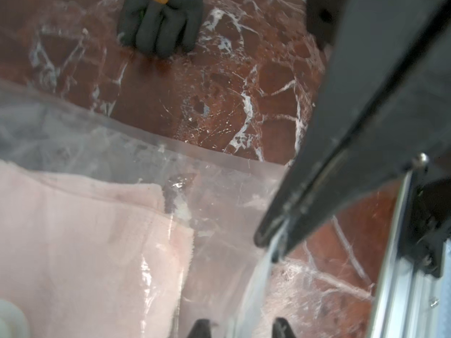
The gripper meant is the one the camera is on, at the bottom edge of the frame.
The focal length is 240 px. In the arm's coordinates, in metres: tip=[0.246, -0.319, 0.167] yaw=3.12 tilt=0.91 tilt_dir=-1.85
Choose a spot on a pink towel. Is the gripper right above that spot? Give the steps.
Pink towel: pixel (72, 246)
Going straight down, the gripper lands at: (241, 330)
Gap right in the picture: about -0.097 m
Gap up in the picture: about 0.046 m
Picture right, in the arm's axes = (cos(yaw), sin(yaw)) = (cos(3.12), sin(3.12)) = (-1.000, 0.022)
Picture up, in the arm's axes = (-sin(yaw), cos(yaw)) = (-0.022, -1.000)
Move = gap right * picture right + gap up * picture up = -0.097 * (-1.000, 0.022) + 0.046 * (-0.022, -1.000) = (0.096, -0.048) m
New position = tip + move = (0.246, -0.319) + (0.096, -0.048) = (0.342, -0.367) m
Distance to move = sqrt(0.096^2 + (-0.048)^2) = 0.107 m
Lined up (within 0.02 m)? 0.107 >= 0.02, so no
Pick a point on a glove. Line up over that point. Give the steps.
Glove: pixel (157, 27)
Going straight down, the gripper lands at: (241, 330)
Gap right in the picture: about -0.069 m
Gap up in the picture: about 0.315 m
Picture right, in the arm's axes = (cos(yaw), sin(yaw)) = (cos(3.12), sin(3.12)) = (-1.000, 0.022)
Picture up, in the arm's axes = (-sin(yaw), cos(yaw)) = (-0.022, -1.000)
Move = gap right * picture right + gap up * picture up = -0.069 * (-1.000, 0.022) + 0.315 * (-0.022, -1.000) = (0.062, -0.317) m
New position = tip + move = (0.246, -0.319) + (0.062, -0.317) = (0.308, -0.636) m
Distance to move = sqrt(0.062^2 + (-0.317)^2) = 0.323 m
Lined up to begin with (within 0.02 m)? 0.323 >= 0.02, so no
